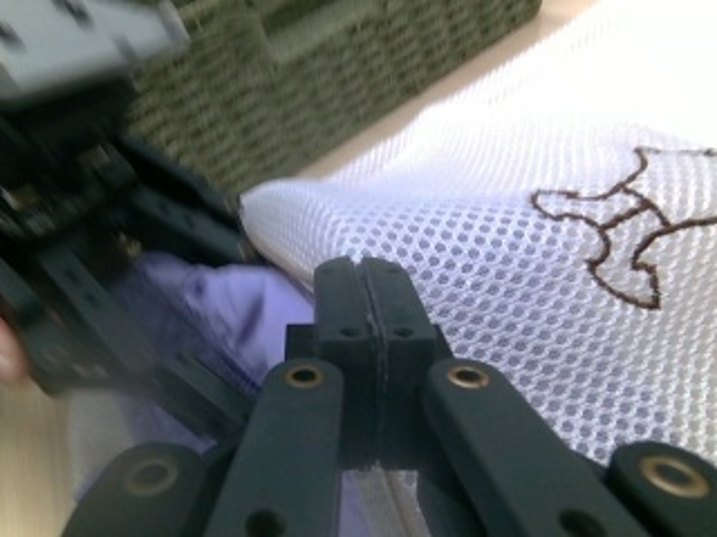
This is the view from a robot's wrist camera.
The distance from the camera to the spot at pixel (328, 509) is 5 centimetres.
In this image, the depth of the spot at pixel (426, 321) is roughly 9 centimetres.
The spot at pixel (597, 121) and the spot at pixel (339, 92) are 15 centimetres apart.
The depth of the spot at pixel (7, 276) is 13 centimetres.
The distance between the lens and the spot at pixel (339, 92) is 33 centimetres.
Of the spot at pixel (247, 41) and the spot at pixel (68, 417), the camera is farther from the spot at pixel (247, 41).
